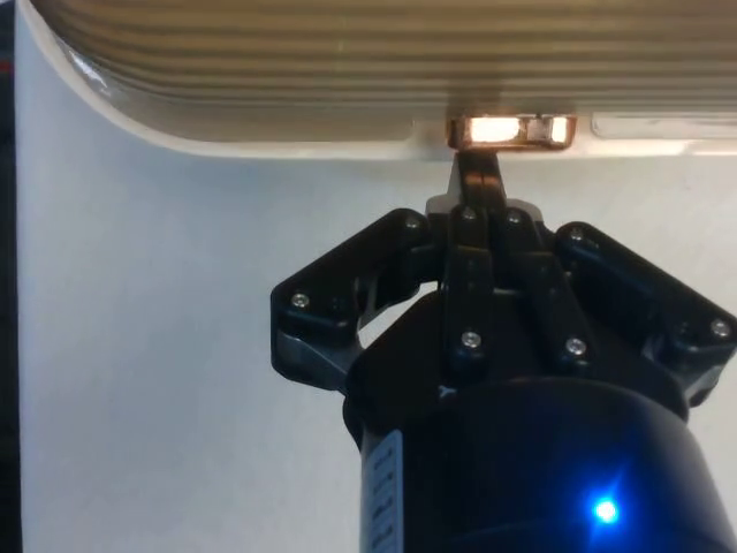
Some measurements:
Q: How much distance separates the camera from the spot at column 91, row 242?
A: Around 440 mm
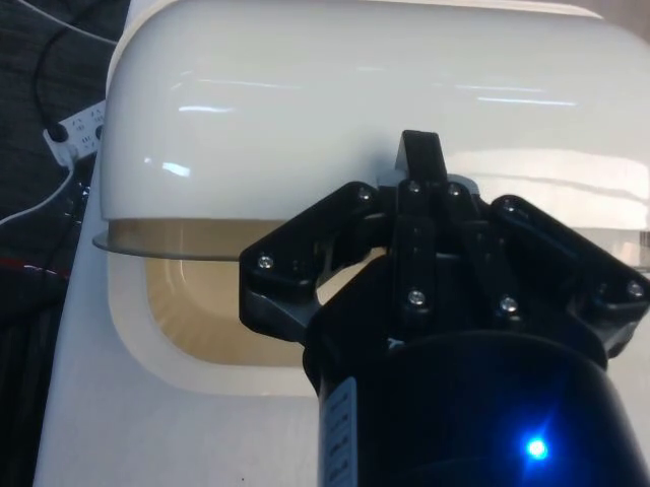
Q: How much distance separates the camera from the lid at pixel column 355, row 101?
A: Around 276 mm
